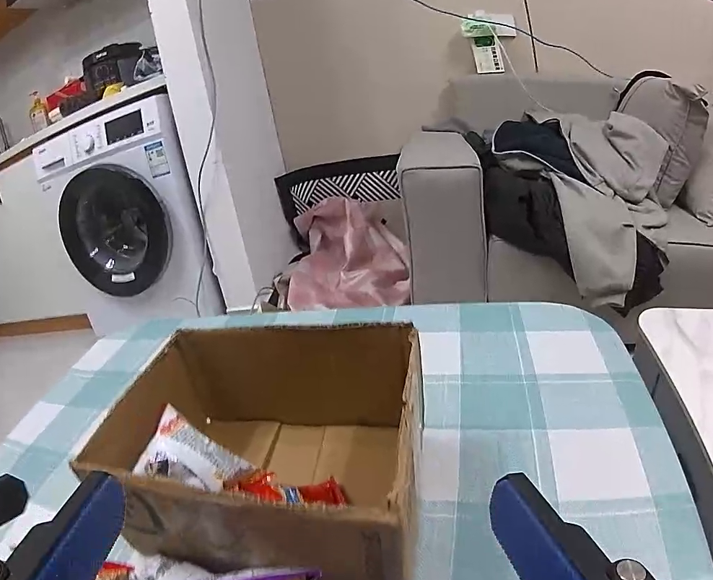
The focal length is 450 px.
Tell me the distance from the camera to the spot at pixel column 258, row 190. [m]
1.57 m
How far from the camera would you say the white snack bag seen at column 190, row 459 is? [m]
0.25 m
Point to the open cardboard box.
column 259, row 535
